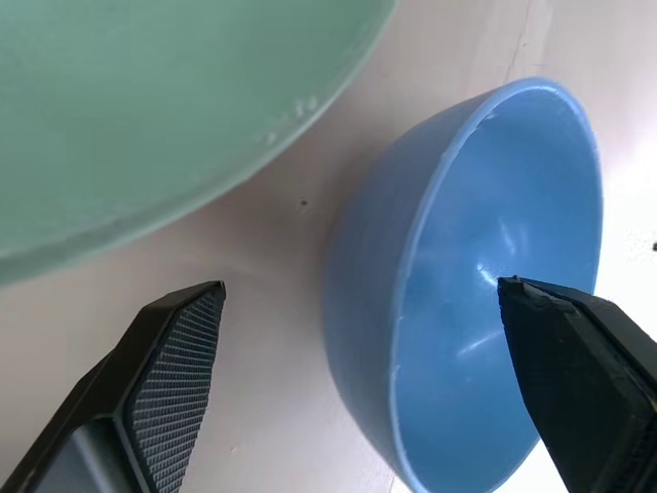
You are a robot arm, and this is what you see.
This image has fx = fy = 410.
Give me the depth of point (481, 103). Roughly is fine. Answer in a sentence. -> Seen from the camera, point (481, 103) lies at a depth of 9cm.
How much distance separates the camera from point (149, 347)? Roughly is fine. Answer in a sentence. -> The image puts point (149, 347) at a depth of 7cm.
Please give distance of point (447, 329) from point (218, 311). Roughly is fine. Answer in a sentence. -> The segment joining point (447, 329) and point (218, 311) has a length of 11cm.
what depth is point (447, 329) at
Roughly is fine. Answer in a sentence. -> The scene depth at point (447, 329) is 17cm.
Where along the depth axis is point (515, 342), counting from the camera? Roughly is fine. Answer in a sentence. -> Point (515, 342) has a depth from the camera of 9cm.
